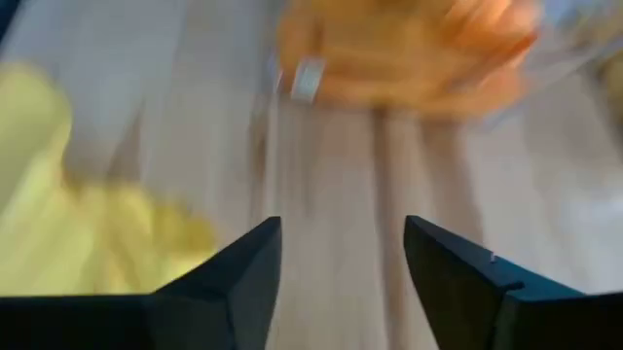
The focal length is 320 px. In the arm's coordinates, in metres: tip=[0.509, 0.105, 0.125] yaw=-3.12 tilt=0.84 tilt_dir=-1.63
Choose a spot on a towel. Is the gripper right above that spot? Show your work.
Towel: at (89, 244)
Spot straight below the gripper: (317, 284)
Error right in the image ≈ -0.146 m
Error up in the image ≈ 0.016 m
Image right, in the arm's axes = (cos(yaw), sin(yaw)) = (cos(-3.12), sin(-3.12)) = (-1.000, -0.022)
Image up, in the arm's axes = (-sin(yaw), cos(yaw)) = (0.022, -1.000)
Move = error right * image right + error up * image up = -0.146 * (-1.000, -0.022) + 0.016 * (0.022, -1.000) = (0.146, -0.013) m
Target = tip + move = (0.509, 0.105) + (0.146, -0.013) = (0.655, 0.092) m
Length of the move = sqrt(0.146^2 + (-0.013)^2) = 0.147 m
Lined up (within 0.02 m)? 0.147 >= 0.02, so no
